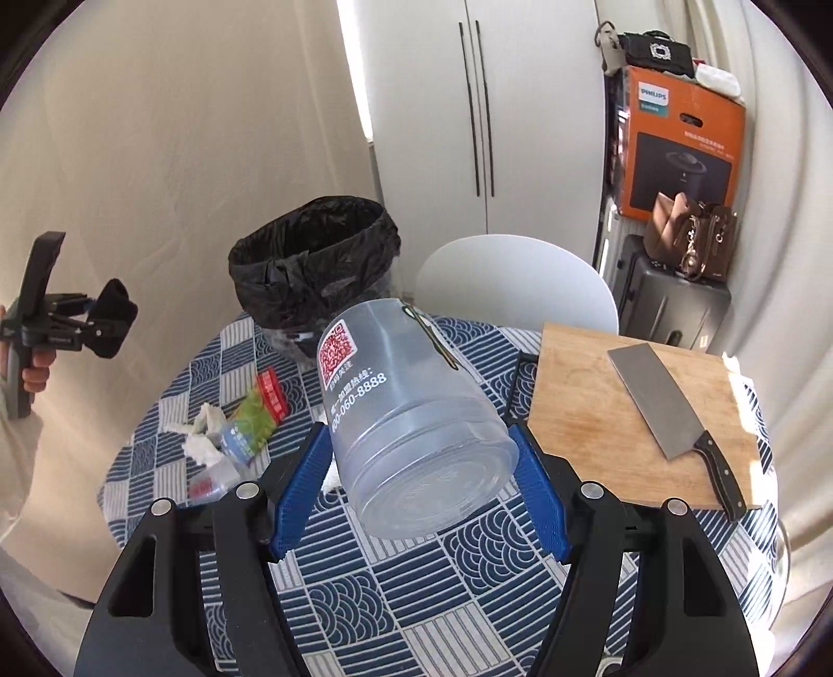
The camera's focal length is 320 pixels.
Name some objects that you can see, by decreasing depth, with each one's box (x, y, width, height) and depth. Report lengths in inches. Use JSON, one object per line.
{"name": "gray suitcase", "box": [613, 235, 118, 117], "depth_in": 29.6}
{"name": "white chair", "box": [415, 234, 204, 100], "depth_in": 22.2}
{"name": "green snack wrapper", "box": [222, 368, 66, 97], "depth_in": 14.0}
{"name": "crumpled white tissue", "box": [163, 403, 64, 64], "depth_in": 13.6}
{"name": "black trash bag", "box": [229, 196, 172, 162], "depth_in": 13.2}
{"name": "wooden cutting board", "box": [528, 324, 235, 185], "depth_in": 13.0}
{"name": "cleaver knife", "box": [608, 343, 139, 179], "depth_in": 10.8}

